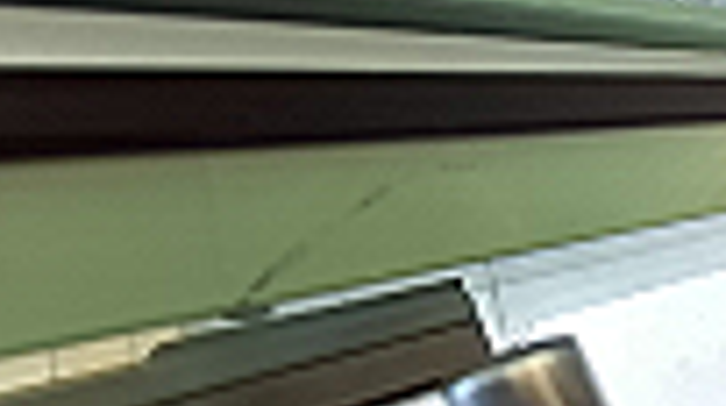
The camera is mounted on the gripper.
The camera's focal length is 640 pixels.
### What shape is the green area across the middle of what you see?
It is a long, slanted band with fairly straight edges.

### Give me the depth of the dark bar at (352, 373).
158 mm.

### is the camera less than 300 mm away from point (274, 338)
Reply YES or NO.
YES.

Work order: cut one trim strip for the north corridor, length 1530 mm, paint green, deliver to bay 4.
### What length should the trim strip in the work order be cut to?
1530 mm

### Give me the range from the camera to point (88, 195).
148 mm.

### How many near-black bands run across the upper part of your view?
One

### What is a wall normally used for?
A wall is normally used to enclose or divide a space and often to support a roof.

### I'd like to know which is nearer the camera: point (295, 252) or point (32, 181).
Point (32, 181).

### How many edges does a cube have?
Twelve

